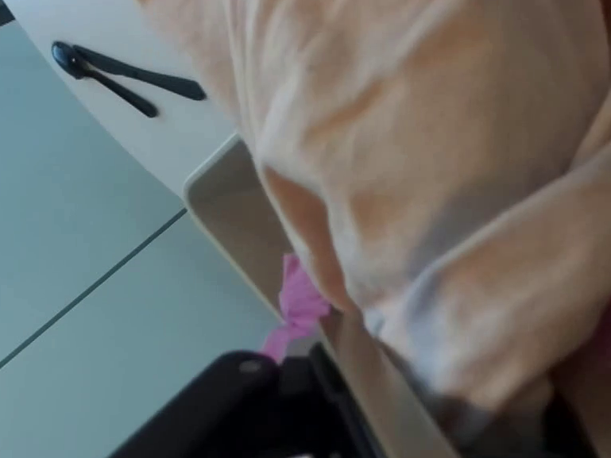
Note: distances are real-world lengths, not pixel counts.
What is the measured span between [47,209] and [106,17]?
1.967 ft

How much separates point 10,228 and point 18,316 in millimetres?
204

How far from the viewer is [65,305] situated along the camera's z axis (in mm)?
939

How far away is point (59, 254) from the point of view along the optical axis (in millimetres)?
1007

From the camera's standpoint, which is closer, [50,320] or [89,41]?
[89,41]

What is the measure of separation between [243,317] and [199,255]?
0.498ft

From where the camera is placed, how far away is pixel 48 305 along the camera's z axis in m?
0.940

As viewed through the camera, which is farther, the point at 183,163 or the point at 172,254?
the point at 172,254

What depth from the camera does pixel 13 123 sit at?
1266 mm

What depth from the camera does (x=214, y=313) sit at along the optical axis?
92.0 cm

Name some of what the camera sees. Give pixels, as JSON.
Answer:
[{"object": "peach shirt", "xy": [433, 154]}]

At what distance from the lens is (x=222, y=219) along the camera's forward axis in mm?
436

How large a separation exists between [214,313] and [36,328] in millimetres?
278

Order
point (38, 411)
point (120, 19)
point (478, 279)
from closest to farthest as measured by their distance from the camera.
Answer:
1. point (478, 279)
2. point (120, 19)
3. point (38, 411)

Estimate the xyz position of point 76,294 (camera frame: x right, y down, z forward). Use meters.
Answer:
(-0.373, 0.108, 0.952)

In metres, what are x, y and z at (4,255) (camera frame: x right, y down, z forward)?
(-0.520, 0.047, 1.011)

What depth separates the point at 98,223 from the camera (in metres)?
1.052

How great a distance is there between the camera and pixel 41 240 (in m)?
1.031
